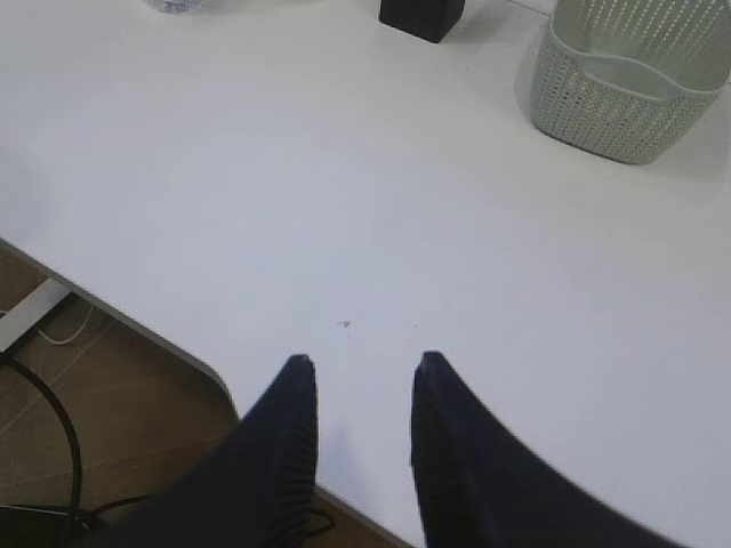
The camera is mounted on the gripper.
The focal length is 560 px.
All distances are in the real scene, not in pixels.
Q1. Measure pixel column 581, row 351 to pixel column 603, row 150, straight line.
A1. 21cm

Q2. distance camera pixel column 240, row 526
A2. 6cm

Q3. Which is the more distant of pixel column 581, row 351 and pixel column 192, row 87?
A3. pixel column 192, row 87

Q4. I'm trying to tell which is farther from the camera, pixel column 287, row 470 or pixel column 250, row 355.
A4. pixel column 250, row 355

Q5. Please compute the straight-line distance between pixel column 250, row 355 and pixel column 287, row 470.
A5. 29cm

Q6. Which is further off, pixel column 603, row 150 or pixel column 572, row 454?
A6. pixel column 603, row 150

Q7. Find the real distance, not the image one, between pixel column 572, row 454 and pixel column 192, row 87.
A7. 43cm

